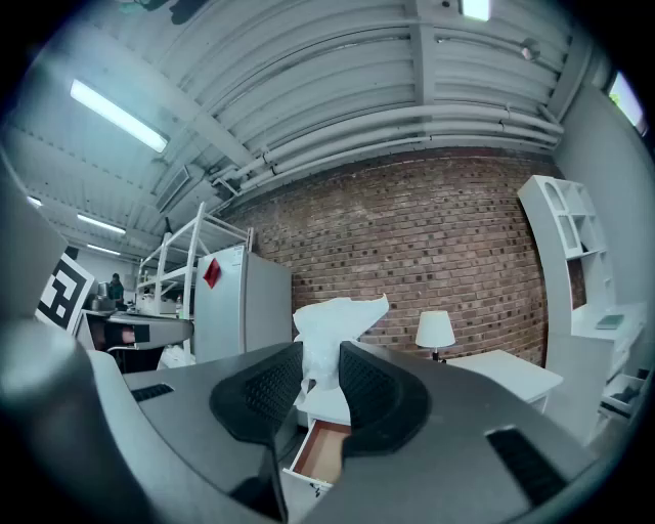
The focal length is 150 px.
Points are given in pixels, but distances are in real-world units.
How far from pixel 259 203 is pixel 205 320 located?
1.38 metres

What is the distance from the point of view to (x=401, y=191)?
1138 mm

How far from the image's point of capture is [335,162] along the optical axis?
1373 millimetres

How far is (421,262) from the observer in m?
0.99

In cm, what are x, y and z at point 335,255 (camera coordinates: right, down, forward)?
(6.5, -7.8, 122.1)

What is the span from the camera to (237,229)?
4.281 ft

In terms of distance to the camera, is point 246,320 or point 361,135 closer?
point 246,320

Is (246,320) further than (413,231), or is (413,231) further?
(413,231)

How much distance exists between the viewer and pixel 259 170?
1369 mm

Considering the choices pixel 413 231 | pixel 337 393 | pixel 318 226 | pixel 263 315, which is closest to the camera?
pixel 337 393

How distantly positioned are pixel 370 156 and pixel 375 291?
127.4cm

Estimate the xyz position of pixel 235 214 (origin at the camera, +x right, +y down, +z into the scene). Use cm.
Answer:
(-116.7, -65.2, 176.4)

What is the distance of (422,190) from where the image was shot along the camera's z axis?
1.08 meters

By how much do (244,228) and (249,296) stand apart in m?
1.18

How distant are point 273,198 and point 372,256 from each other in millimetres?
1237

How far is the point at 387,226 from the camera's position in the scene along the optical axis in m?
1.12

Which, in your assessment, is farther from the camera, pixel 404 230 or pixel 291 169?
pixel 291 169

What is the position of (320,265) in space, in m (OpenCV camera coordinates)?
(-0.049, 0.003, 1.245)

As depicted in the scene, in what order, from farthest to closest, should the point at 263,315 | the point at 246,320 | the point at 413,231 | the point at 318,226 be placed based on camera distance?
the point at 318,226, the point at 413,231, the point at 263,315, the point at 246,320

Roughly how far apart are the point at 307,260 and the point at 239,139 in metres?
1.49

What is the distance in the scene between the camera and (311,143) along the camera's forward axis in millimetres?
1094

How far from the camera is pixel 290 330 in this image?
44.45 inches

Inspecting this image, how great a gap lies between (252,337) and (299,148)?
1.45 m
